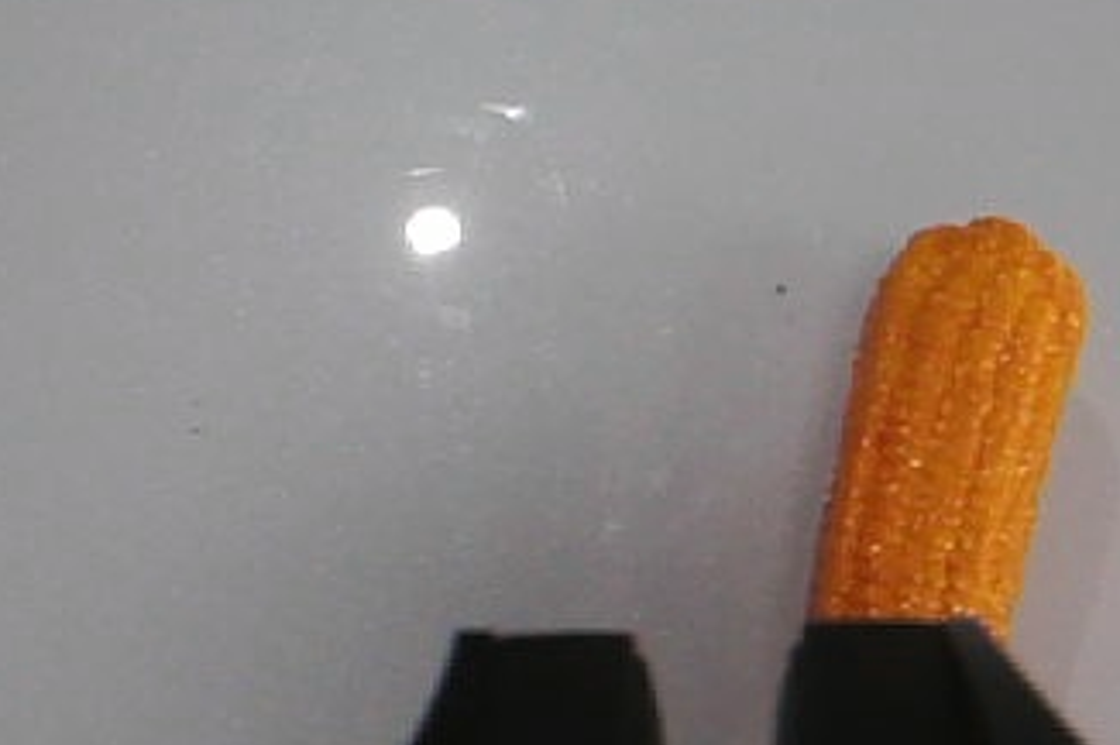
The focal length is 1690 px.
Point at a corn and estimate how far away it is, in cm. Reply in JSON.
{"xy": [980, 314], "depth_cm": 35.0}
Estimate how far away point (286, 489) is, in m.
0.385
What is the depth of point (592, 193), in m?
0.419
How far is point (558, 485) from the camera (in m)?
0.382
